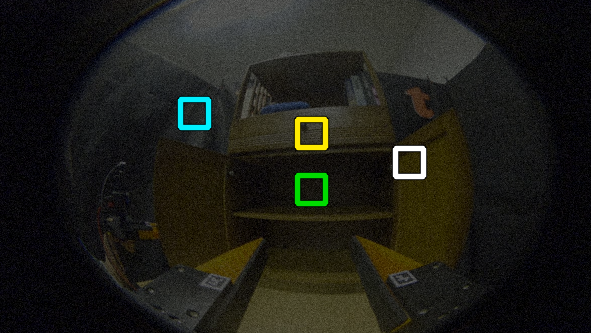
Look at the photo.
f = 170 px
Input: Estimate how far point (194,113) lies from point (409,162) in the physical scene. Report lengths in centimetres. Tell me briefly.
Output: Roughly 116.7 cm in a straight line.
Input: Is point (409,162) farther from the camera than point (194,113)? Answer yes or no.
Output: no
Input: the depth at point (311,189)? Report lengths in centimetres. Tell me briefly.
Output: It's about 82.1 cm away.
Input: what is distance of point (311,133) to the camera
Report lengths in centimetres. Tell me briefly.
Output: That's 49.8 cm.
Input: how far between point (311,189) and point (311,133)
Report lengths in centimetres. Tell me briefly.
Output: Around 40.9 cm.
